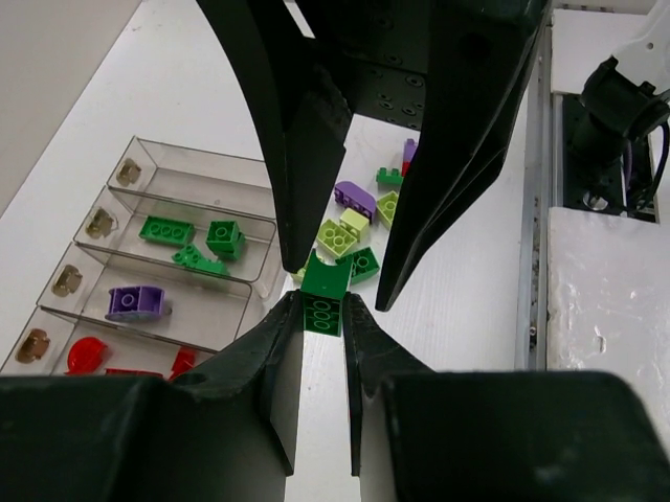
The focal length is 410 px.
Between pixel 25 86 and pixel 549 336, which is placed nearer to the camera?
pixel 549 336

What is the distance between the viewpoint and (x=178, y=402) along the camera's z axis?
1.34 inches

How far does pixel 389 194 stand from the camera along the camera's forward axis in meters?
0.523

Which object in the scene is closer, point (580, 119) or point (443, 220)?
point (443, 220)

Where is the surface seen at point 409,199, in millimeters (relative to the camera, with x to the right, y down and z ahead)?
(23, -19, 133)

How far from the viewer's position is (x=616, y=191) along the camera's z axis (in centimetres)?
52.7

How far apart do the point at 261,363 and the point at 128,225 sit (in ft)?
1.766

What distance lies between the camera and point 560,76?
0.613m

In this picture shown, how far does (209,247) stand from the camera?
0.490 metres

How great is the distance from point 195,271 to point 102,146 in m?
0.304

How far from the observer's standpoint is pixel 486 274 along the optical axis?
0.494 m

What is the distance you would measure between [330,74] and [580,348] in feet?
1.416

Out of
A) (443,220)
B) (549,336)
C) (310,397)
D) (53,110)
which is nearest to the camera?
(310,397)

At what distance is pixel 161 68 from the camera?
673 mm

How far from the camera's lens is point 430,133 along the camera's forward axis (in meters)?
0.116

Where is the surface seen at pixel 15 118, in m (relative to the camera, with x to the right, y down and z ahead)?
(-0.444, -0.190, 0.557)

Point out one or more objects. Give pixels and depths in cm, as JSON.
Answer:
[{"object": "dark green arch-shaped lego", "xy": [324, 292], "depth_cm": 14.2}, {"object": "containers", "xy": [199, 160], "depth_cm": 55.4}]

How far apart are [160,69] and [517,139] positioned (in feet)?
1.885
